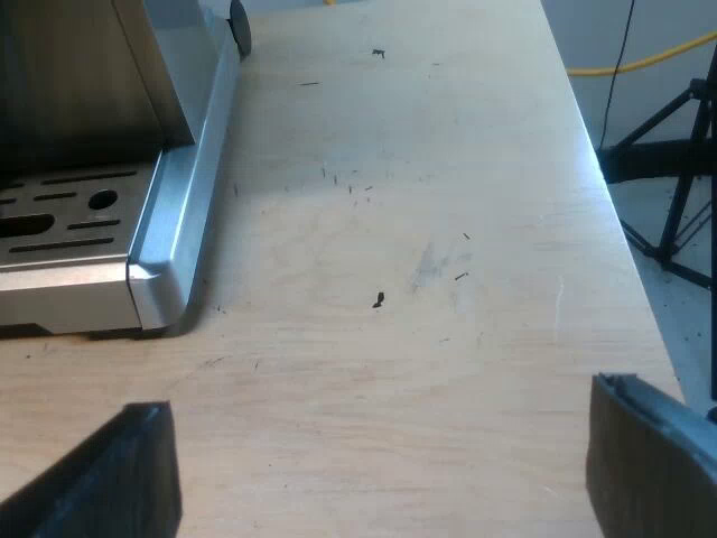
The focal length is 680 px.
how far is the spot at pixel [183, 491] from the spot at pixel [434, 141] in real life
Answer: 32cm
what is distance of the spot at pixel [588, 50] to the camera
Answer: 112cm
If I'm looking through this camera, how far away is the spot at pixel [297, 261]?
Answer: 47cm
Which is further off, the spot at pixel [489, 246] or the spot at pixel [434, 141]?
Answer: The spot at pixel [434, 141]
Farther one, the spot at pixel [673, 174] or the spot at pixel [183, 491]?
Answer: The spot at pixel [673, 174]
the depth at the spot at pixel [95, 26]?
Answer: 42cm
